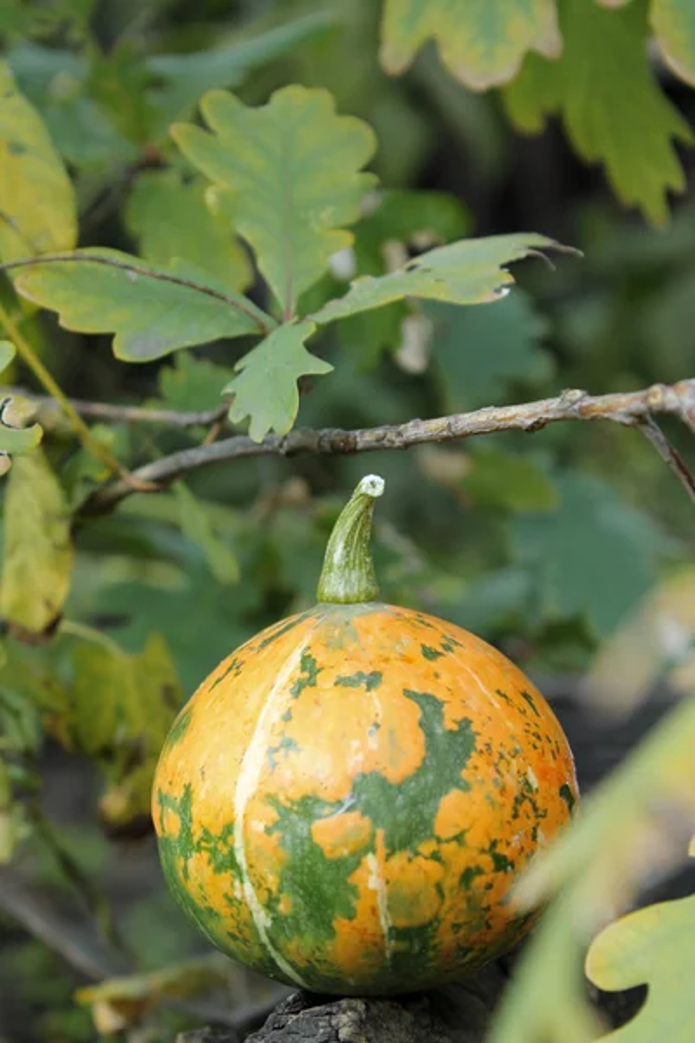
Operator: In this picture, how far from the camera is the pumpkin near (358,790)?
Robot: 0.528 meters.
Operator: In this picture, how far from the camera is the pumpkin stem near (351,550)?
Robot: 0.578 meters.
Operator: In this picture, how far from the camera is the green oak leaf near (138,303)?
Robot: 0.597 meters.
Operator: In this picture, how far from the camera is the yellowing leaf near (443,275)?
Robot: 0.579 meters.
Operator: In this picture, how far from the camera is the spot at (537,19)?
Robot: 0.684 meters.
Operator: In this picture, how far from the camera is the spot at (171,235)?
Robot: 0.779 meters.
